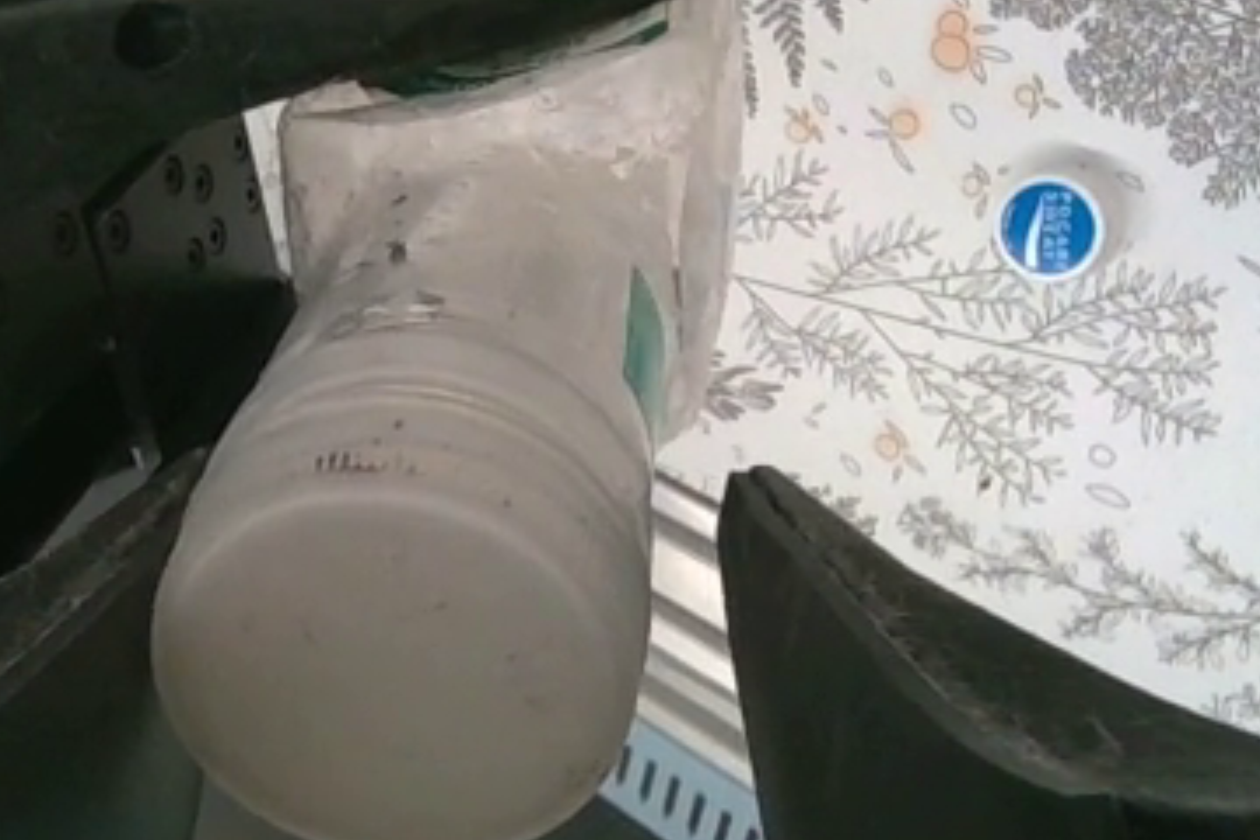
Q1. Measure the width of the blue cap at pixel x=1051, y=222 from the image. In cm, please. Number only.
A1. 2.6

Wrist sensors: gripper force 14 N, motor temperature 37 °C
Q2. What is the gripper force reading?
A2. 14 N

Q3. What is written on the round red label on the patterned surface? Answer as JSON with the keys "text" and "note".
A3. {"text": "Pocari Sweat", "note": "The round label is blue with white writing, not red."}

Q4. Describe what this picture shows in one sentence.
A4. A close view from a gripper with dark jaws shows a scuffed, whitish rounded part in front of a white surface printed with plants and small orange shapes, where a blue and white cap-like object sits.

